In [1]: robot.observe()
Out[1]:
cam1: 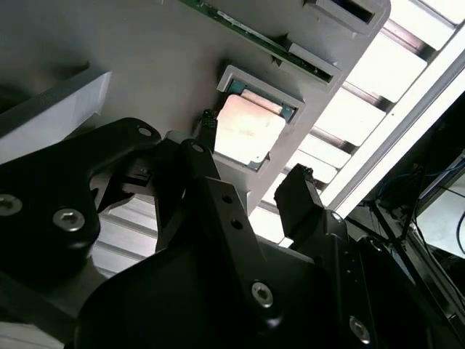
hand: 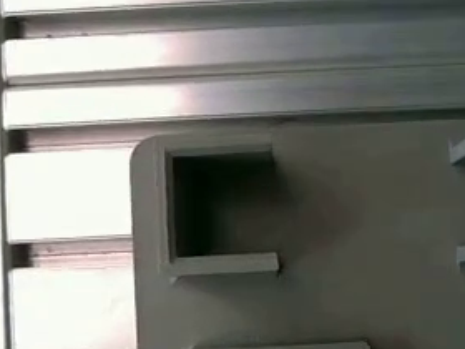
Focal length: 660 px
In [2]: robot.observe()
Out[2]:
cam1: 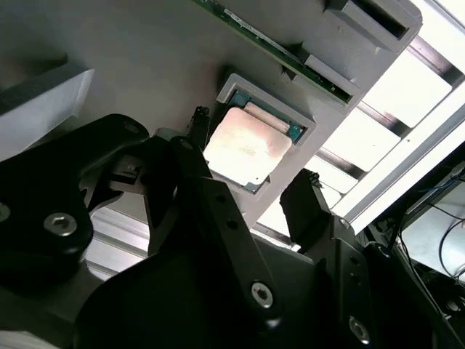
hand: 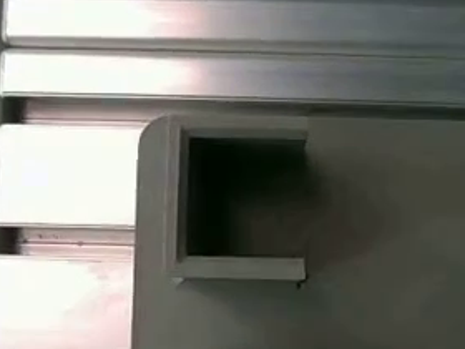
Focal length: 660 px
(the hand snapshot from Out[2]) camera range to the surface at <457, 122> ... 19.5 cm
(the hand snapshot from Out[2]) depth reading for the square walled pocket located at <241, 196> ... 19.3 cm
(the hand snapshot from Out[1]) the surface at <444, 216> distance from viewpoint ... 21.7 cm
